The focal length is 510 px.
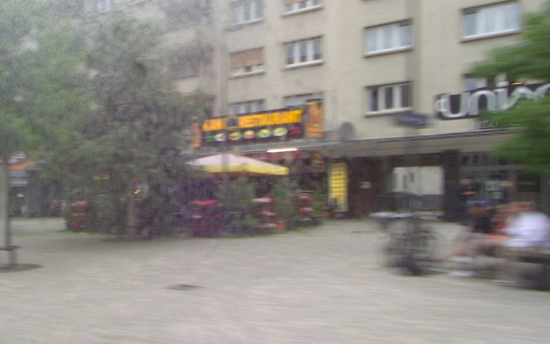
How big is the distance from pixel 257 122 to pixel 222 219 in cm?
760

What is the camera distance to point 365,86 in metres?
26.0

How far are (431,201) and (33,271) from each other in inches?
1567

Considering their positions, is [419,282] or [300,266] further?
[300,266]

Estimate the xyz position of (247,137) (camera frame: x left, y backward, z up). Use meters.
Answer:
(1.48, -26.19, 1.71)

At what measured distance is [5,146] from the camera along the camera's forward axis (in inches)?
410

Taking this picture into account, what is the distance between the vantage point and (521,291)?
8298mm

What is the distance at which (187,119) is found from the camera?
62.5 ft

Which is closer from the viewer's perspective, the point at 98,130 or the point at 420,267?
the point at 420,267

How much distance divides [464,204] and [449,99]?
164 inches

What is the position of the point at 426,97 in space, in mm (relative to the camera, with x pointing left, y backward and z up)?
(-6802, -24881, 3249)

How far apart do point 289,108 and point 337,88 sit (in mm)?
2914

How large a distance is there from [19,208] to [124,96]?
23.5 m

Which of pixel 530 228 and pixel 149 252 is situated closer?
pixel 530 228

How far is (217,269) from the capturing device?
424 inches

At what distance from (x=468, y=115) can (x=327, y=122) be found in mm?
6791

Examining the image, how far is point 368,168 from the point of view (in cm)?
2632

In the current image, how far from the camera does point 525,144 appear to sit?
32.9 feet

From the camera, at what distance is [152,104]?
15833 millimetres

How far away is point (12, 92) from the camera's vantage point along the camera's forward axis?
34.3 ft

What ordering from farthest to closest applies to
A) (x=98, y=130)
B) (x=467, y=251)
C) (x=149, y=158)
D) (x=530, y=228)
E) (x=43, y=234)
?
1. (x=43, y=234)
2. (x=98, y=130)
3. (x=149, y=158)
4. (x=467, y=251)
5. (x=530, y=228)

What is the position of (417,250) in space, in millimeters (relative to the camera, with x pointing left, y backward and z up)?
(-2671, -10200, -1451)

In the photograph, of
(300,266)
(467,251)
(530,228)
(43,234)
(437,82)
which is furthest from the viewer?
(437,82)
